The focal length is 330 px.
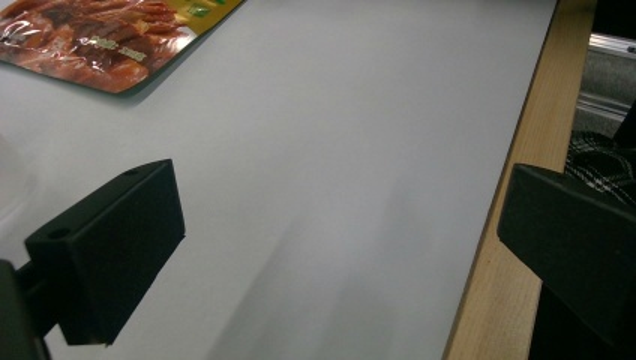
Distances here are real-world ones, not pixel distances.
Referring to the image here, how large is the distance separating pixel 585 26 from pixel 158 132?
318 mm

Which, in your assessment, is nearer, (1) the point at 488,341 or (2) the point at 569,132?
(1) the point at 488,341

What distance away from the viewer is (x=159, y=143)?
17.9 cm

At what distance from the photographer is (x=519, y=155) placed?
0.183 meters

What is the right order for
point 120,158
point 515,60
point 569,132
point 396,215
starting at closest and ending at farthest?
1. point 396,215
2. point 120,158
3. point 569,132
4. point 515,60

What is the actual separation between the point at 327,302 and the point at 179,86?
0.530 ft

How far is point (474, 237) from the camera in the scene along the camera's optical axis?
0.472 ft

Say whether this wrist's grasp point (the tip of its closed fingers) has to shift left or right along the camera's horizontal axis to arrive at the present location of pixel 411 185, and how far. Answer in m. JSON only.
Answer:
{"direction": "right", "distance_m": 0.036}

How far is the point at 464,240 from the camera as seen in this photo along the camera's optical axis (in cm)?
14.3

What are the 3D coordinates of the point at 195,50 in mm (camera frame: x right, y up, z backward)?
(-86, 91, -228)

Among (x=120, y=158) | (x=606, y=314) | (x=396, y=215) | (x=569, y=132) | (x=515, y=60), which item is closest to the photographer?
(x=606, y=314)

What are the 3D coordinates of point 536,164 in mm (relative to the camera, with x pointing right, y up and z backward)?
(121, 9, -180)

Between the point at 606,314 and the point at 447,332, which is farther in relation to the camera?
the point at 447,332

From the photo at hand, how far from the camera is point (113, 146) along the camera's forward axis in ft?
0.584

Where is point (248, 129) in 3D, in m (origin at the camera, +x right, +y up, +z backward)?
(-0.039, 0.029, -0.184)

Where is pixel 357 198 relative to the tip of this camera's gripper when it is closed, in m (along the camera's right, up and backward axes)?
(0.009, -0.007, -0.045)

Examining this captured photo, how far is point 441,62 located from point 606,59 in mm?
1403

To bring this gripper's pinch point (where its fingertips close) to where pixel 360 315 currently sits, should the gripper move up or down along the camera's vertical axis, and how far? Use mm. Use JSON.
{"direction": "down", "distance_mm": 50}

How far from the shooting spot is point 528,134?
0.191m

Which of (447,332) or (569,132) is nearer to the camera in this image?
(447,332)

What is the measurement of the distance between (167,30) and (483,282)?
24.9 cm

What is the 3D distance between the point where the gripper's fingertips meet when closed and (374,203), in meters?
0.047

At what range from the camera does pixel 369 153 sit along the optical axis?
173 millimetres

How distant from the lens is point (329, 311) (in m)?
0.127

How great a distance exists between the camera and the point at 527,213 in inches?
3.08

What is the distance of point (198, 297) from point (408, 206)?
10.0 cm

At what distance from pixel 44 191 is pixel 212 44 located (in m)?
0.139
